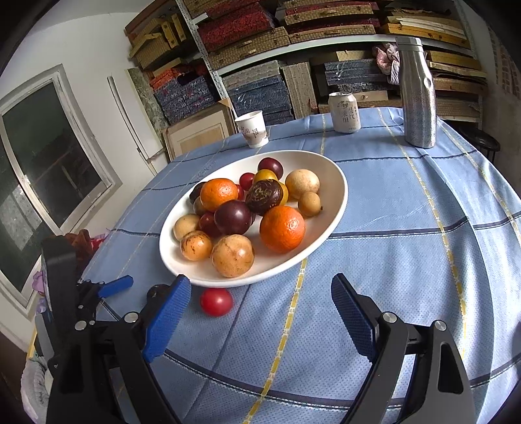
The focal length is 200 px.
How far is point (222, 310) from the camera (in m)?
0.17
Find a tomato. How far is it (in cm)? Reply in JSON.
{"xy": [216, 302], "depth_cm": 16.6}
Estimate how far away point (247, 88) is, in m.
1.12
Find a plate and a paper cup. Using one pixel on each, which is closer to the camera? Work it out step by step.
Plate: pixel (340, 202), depth: about 19.2 cm
Paper cup: pixel (252, 129), depth: about 44.7 cm
Comparison: 19.2 < 44.7
Answer: plate
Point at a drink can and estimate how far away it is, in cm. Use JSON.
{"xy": [344, 113], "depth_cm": 35.3}
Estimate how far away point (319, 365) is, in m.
0.12
